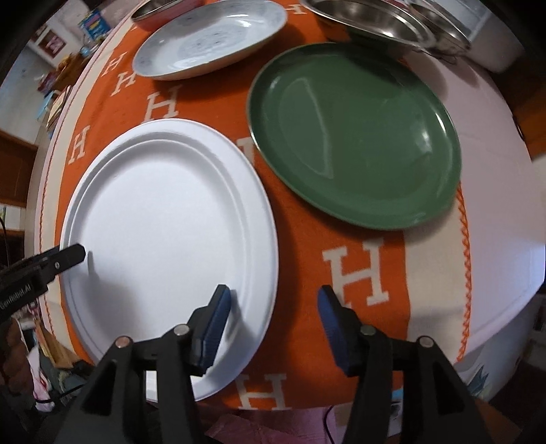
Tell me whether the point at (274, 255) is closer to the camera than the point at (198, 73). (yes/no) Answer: Yes
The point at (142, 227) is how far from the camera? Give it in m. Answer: Somewhere near 0.134 meters.
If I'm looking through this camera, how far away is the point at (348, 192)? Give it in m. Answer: Its depth is about 0.129 meters.
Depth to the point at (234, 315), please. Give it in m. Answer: Looks like 0.113 meters.
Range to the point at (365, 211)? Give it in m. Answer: It's about 0.125 meters away.
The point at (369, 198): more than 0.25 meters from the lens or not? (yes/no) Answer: No
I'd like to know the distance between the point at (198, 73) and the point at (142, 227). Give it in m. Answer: Roughly 0.143 meters in a straight line.
